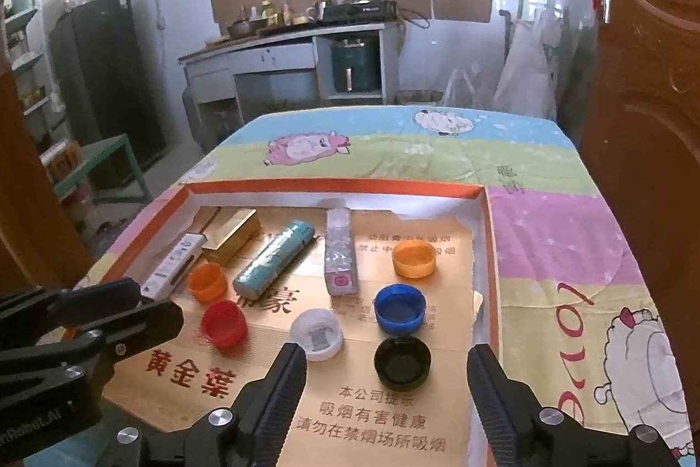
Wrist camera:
> Which way could the black cap at x=402, y=360 slide in the image and risk hitting the red cap at x=223, y=323, right or left?
left
> A sideways reach starts at the red cap at x=223, y=323 and ends at the blue cap at x=400, y=306. Which image direction is that, right or left?
right
> Which side should I shove the cartoon-print cloth at x=582, y=330 from, right or left, so it slides out of the frame across the more distant side edge?
right
